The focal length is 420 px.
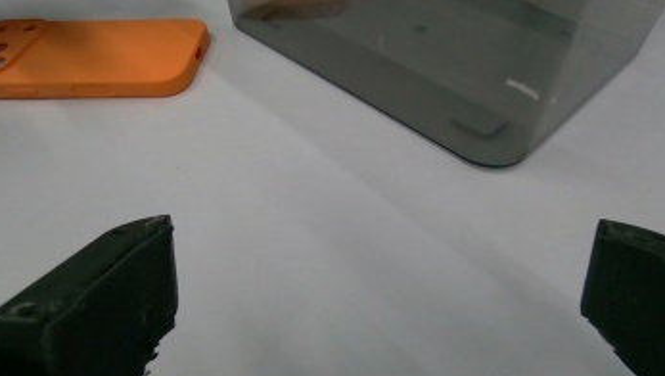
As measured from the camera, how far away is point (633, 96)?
223mm

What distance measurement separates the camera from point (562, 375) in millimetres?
131

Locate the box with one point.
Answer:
(430, 33)

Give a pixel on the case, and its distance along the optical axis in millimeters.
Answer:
(75, 58), 256 millimeters

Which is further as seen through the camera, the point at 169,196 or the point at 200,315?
the point at 169,196

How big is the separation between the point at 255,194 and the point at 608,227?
142 millimetres

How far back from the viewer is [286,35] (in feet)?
0.93

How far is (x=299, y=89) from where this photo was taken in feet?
0.80

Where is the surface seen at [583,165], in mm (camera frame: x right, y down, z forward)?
(116, -10, 191)

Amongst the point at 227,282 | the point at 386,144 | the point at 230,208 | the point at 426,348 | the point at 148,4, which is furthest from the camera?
the point at 148,4

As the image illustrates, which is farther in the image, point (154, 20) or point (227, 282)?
point (154, 20)

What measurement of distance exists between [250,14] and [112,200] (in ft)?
0.54

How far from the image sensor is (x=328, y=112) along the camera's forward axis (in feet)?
0.74

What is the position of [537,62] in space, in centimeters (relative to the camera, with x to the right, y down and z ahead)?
(8.3, -5.1, 16.7)

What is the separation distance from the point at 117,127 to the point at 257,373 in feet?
0.53

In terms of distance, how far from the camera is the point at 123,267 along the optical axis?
6.5 centimetres

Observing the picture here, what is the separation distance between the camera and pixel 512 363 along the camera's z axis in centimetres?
13.4

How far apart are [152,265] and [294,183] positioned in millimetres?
122

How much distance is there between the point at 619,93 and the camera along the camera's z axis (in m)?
0.23
